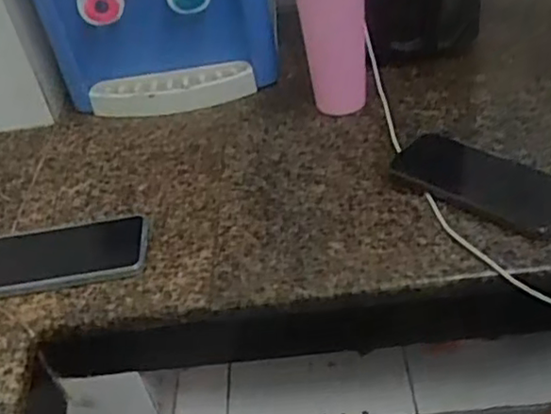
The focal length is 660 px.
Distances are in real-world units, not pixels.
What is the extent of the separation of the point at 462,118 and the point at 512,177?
11.0 cm

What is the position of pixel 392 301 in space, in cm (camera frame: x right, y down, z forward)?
(10.0, 8.0, 56.5)

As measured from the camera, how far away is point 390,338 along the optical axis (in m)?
0.609

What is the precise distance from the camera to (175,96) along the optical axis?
815 millimetres

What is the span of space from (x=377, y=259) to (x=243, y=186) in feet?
0.579

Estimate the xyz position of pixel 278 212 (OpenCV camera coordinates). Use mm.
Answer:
(3, 5, 653)

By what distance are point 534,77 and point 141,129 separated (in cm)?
46.9

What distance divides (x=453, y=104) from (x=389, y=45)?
0.335 ft

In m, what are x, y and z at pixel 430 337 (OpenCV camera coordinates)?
(0.141, 0.119, 0.606)

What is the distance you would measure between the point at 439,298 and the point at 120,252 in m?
0.293

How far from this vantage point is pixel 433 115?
0.736 m

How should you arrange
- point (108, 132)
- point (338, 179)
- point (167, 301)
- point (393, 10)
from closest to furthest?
point (167, 301) → point (338, 179) → point (393, 10) → point (108, 132)

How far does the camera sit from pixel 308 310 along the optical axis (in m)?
0.572

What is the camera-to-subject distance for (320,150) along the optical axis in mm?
714

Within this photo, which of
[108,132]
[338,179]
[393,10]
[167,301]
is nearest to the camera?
[167,301]

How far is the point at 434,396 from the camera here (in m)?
0.699

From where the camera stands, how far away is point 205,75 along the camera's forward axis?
0.813 m

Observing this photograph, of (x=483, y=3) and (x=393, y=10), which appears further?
(x=483, y=3)

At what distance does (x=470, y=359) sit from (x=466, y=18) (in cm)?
41.0

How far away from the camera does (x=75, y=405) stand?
2.206ft

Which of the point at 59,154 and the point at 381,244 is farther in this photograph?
the point at 59,154

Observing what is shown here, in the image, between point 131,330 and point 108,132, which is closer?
point 131,330

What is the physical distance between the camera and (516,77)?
77.6 cm
